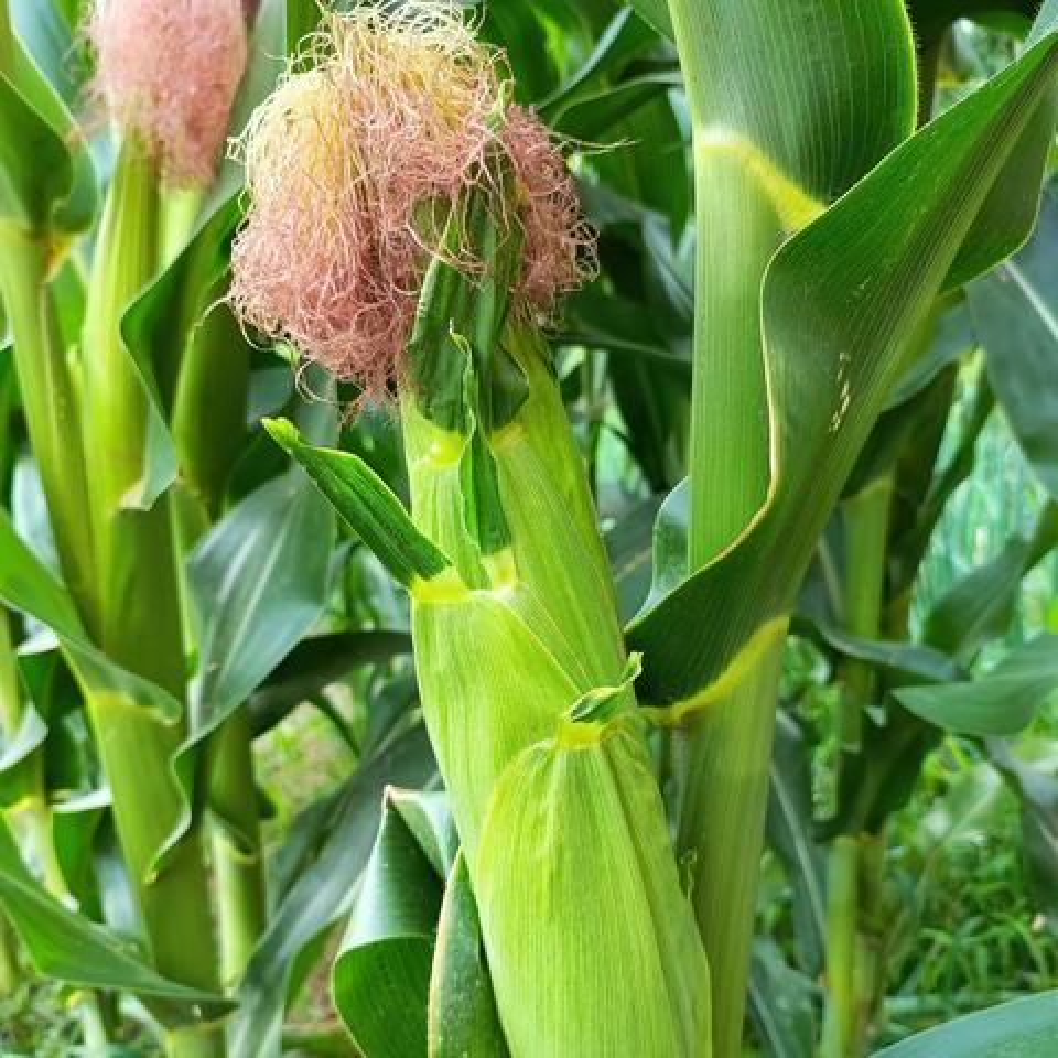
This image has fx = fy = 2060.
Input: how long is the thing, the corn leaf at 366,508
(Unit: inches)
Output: 2.5 in
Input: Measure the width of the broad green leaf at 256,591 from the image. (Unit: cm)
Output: 6.5 cm
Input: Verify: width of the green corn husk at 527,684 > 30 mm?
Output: Yes
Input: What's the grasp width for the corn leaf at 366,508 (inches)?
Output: 0.6 in
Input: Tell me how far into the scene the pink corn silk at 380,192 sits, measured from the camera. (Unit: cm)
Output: 59.3 cm
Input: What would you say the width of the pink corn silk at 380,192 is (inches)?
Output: 4.0 in
